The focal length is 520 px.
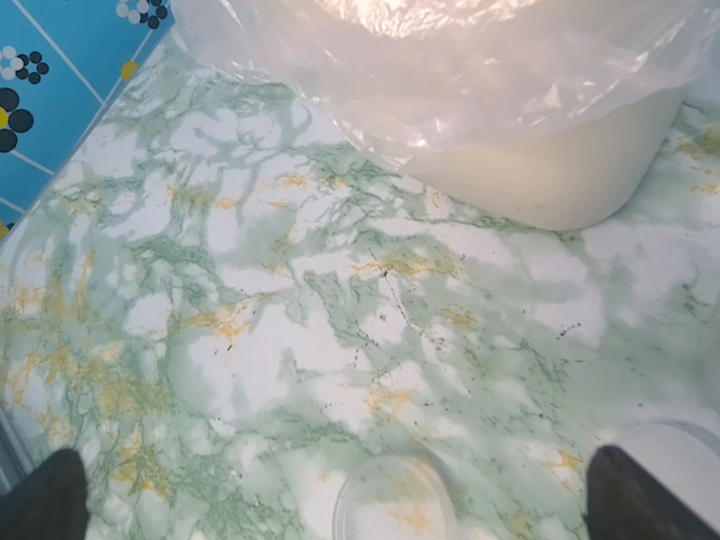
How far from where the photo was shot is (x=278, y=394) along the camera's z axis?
0.36 metres

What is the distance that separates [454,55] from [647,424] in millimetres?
223

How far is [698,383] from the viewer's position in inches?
11.06

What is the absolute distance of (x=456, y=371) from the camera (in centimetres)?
32.3

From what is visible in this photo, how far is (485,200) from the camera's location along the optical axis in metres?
0.31

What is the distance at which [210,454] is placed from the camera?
1.183ft

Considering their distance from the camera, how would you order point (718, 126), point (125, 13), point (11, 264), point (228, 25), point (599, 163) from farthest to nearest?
point (125, 13) > point (11, 264) > point (718, 126) > point (599, 163) > point (228, 25)

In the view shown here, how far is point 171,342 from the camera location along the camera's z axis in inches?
16.04

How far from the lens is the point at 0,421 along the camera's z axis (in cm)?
44.3

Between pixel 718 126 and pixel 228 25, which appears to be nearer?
pixel 228 25

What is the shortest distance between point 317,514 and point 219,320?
146mm

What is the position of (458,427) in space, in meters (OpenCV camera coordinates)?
(0.054, 0.080, 0.313)

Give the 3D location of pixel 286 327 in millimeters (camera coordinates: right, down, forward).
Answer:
(-52, 36, 374)

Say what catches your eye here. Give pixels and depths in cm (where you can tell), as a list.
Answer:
- green marbled table (234, 290): 40.3 cm
- clear round lid (395, 527)

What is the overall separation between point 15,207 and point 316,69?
2.019 feet

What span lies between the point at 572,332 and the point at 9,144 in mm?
632

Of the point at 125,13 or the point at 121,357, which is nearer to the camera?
the point at 121,357

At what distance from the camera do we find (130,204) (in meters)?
0.49
